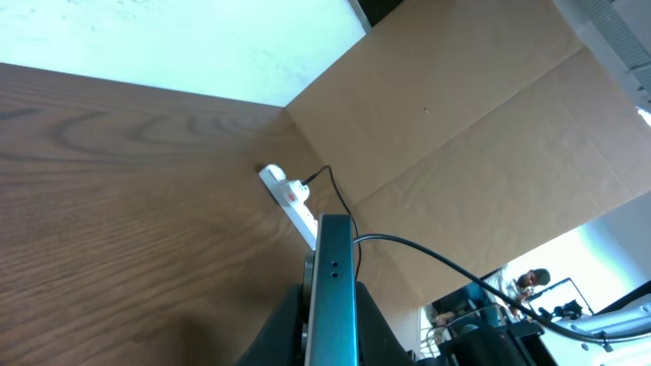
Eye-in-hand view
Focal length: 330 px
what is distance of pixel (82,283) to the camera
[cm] About 30.7 cm from the camera.
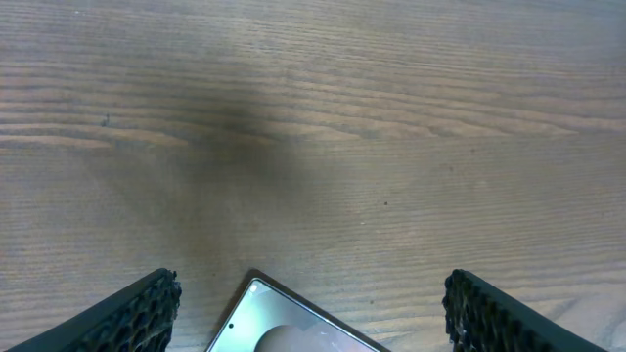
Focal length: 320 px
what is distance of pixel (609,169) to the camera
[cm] About 38.1 cm from the camera.
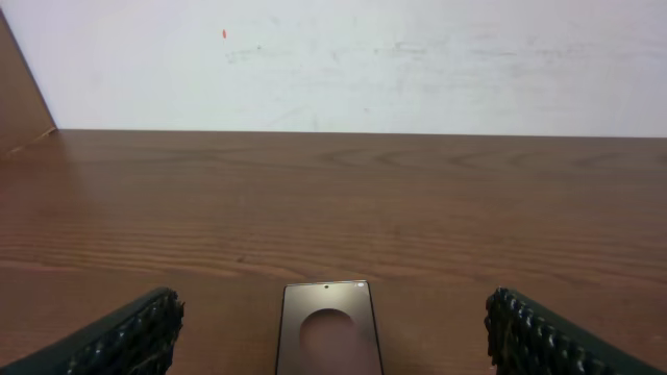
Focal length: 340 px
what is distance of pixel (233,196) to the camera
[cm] About 43.5 cm from the camera.
